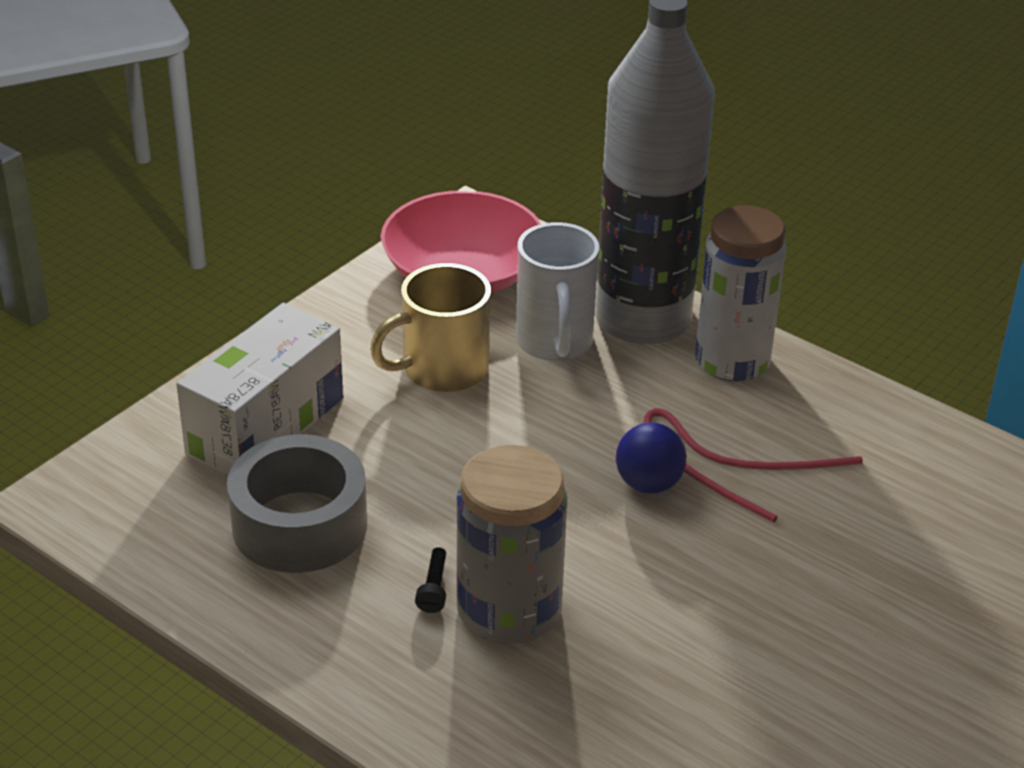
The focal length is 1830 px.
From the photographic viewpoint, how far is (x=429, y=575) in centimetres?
137.3

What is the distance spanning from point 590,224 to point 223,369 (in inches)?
79.28

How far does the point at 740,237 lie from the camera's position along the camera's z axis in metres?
1.50

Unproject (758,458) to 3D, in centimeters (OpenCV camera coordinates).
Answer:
(20.3, 6.1, 150.6)

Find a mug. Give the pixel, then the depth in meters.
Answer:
[441, 337], 1.529 meters

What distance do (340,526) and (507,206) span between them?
0.45 metres

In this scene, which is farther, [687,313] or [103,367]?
[103,367]

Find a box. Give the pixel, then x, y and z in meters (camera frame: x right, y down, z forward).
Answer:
(261, 387), at (-0.198, 0.003, 1.446)

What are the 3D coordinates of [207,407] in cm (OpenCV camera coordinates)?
(-23.9, 1.8, 144.1)

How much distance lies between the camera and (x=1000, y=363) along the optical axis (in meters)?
2.74

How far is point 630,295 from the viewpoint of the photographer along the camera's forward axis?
159.4 centimetres

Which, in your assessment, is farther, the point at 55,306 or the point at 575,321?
the point at 55,306

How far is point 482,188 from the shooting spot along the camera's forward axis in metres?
3.51

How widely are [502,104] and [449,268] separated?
2233 millimetres

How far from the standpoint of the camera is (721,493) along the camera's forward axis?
1467mm

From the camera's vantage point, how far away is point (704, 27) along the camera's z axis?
158.53 inches

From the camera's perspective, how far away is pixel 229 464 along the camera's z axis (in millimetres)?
1466

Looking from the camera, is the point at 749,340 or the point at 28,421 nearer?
the point at 749,340

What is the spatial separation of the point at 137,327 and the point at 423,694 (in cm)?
196.2
